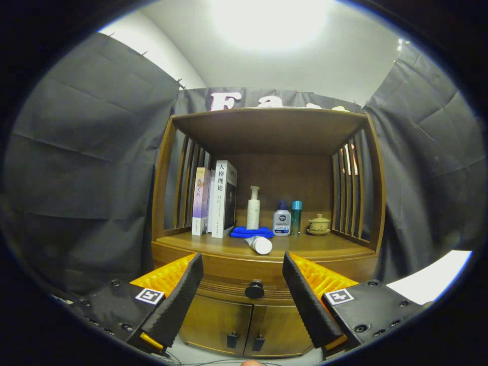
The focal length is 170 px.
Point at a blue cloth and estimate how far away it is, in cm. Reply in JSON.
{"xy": [240, 232], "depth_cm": 51.1}
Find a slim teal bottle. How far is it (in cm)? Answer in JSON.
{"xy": [296, 206], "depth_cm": 56.3}
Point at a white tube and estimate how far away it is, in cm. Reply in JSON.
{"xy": [257, 242], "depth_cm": 33.8}
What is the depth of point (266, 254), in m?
0.344
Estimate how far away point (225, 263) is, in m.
0.320
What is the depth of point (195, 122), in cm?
44.2
